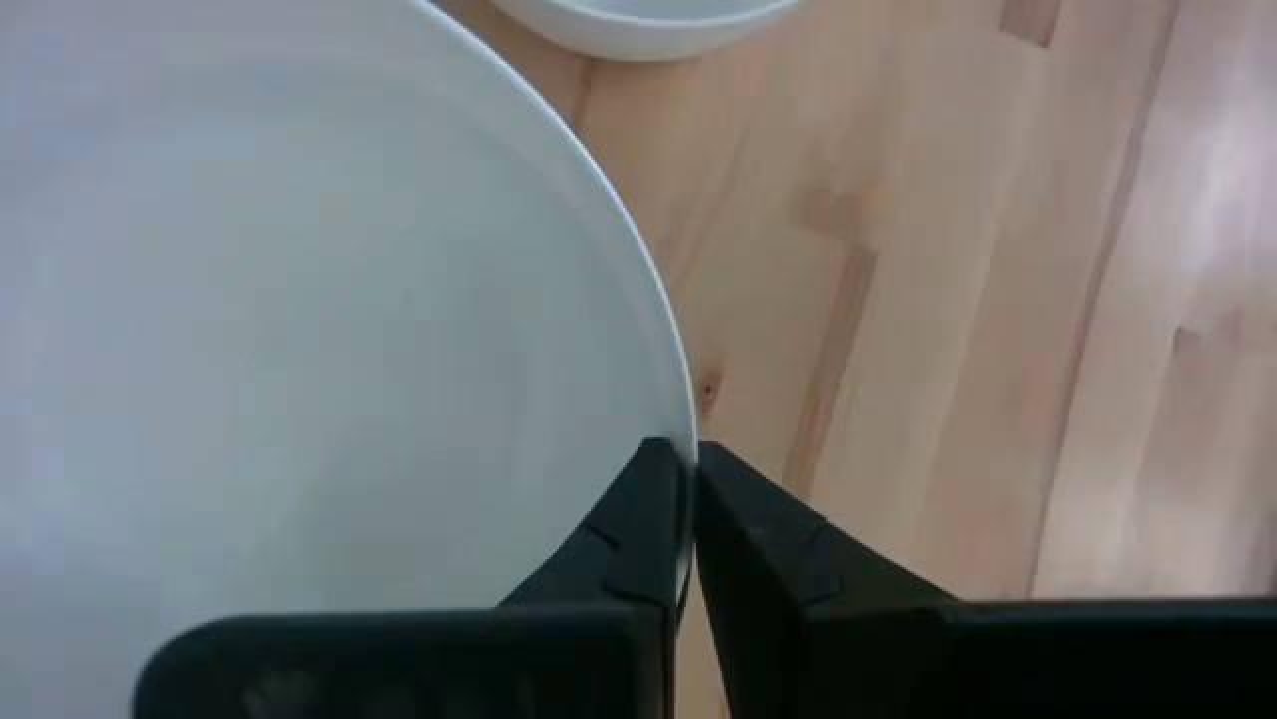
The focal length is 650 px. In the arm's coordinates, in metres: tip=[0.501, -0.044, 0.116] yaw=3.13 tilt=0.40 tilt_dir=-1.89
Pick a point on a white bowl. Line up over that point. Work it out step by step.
White bowl: pixel (631, 30)
Where the gripper would land: (623, 418)
Error right in the picture ≈ -0.003 m
Error up in the picture ≈ 0.110 m
Picture right, in the arm's axes = (cos(yaw), sin(yaw)) = (cos(3.13), sin(3.13)) = (-1.000, 0.012)
Picture up, in the arm's axes = (-sin(yaw), cos(yaw)) = (-0.012, -1.000)
Move = error right × picture right + error up × picture up = -0.003 × (-1.000, 0.012) + 0.110 × (-0.012, -1.000) = (0.002, -0.110) m
Target = tip + move = (0.501, -0.044) + (0.002, -0.110) = (0.503, -0.154) m
Distance to move = √(0.002² + (-0.110)²) = 0.110 m
Lined up before the move (within 0.02 m)? 0.110 ≥ 0.02, so no
